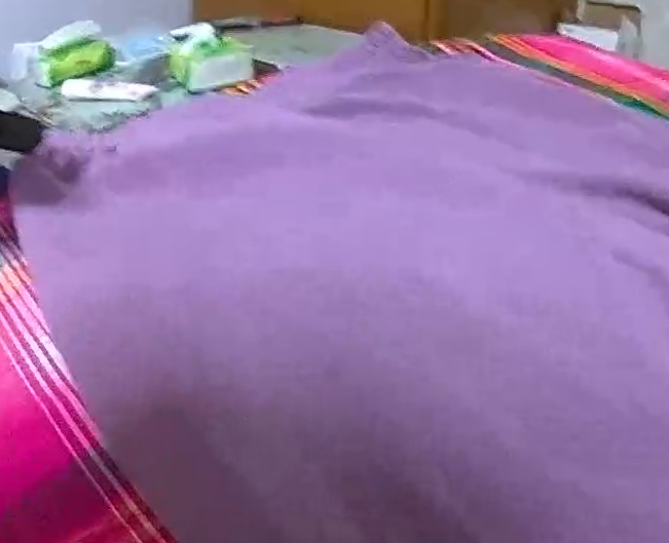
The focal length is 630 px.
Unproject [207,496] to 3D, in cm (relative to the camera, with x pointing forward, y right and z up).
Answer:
(15.6, -3.4, -5.7)

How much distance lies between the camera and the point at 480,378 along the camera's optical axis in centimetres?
17.9

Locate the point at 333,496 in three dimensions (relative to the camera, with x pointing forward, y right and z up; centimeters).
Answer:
(15.2, -0.1, -5.6)

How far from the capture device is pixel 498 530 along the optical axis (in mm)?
140

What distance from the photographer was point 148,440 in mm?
173

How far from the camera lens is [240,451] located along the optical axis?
0.546 ft

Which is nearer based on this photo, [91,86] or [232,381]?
[232,381]

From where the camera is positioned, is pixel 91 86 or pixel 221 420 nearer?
pixel 221 420

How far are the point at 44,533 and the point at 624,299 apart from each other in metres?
0.19

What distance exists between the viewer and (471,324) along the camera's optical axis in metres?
0.20

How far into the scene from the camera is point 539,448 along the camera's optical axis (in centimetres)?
15.8

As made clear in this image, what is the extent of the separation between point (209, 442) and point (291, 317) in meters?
0.05

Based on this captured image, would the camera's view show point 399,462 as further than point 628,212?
No

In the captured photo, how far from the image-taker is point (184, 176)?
0.998 ft

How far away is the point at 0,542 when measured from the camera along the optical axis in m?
0.14

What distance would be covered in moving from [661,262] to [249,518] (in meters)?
0.17

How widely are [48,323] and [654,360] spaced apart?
0.21 metres
